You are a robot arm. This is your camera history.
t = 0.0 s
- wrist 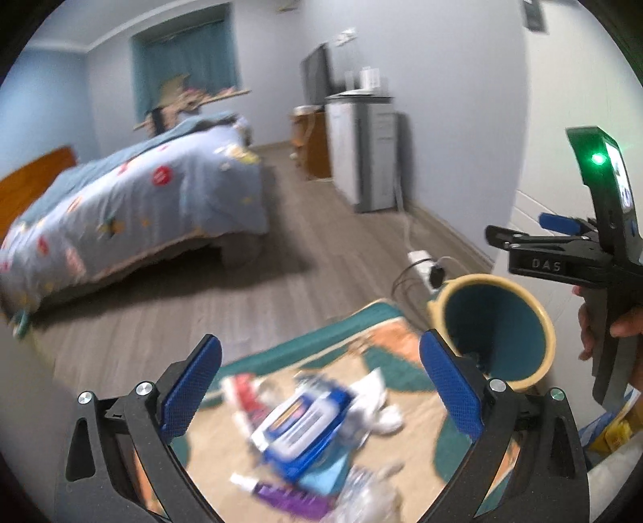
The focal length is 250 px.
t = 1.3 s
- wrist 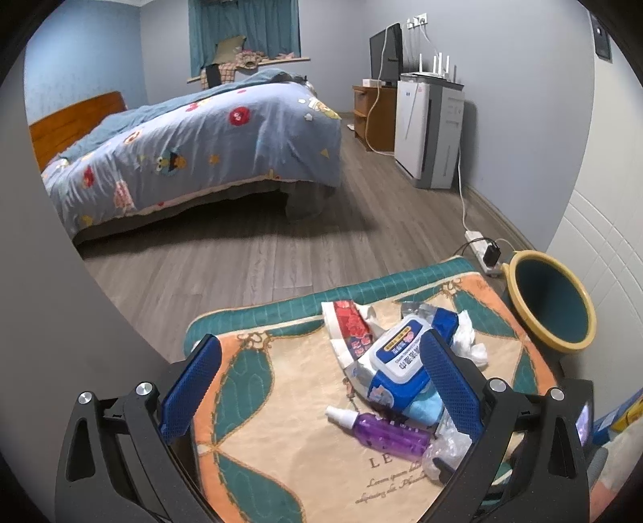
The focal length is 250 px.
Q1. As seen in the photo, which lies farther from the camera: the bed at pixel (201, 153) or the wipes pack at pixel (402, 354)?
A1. the bed

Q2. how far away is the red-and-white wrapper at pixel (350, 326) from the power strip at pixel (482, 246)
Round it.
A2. ~73 centimeters

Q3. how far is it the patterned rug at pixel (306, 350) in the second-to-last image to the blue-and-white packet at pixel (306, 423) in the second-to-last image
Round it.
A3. ~13 centimeters

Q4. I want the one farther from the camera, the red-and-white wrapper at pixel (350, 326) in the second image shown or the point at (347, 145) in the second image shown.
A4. the point at (347, 145) in the second image shown

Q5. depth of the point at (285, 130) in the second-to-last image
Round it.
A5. ~297 centimeters

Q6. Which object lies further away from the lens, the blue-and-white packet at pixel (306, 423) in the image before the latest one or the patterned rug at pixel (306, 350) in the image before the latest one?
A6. the patterned rug

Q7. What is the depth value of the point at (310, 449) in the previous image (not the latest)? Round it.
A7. ~23 centimeters

